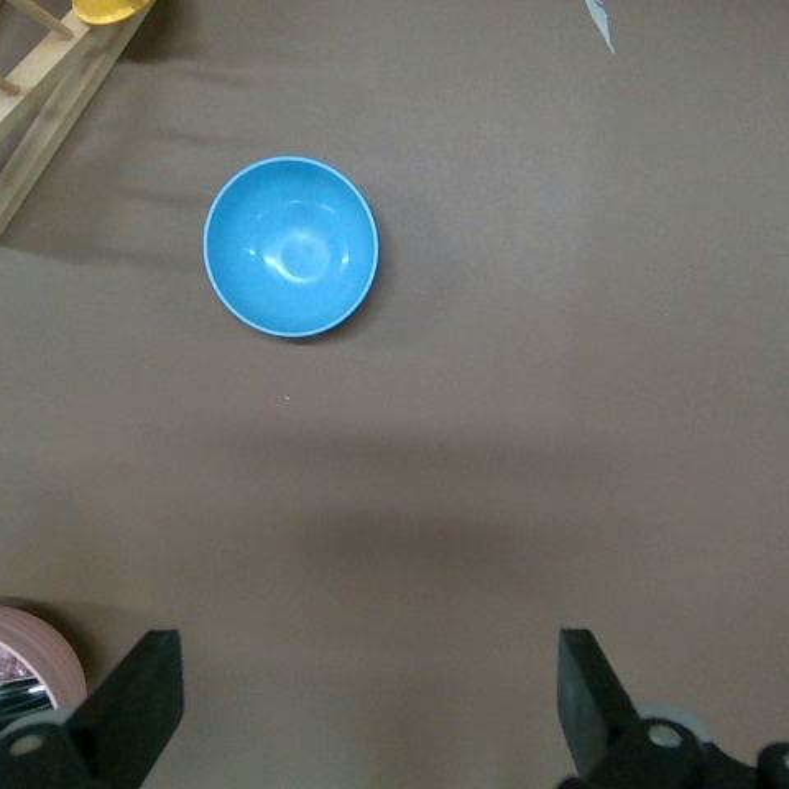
[request] What's the planar correction from the current tool axis to the blue bowl at (x=291, y=247) (millimetres)?
[reply] left: 91 mm, then up: 157 mm
[request] Give the along-axis distance from the fingertip plane to the blue bowl at (x=291, y=247). I need it in millimetres.
[reply] about 377 mm
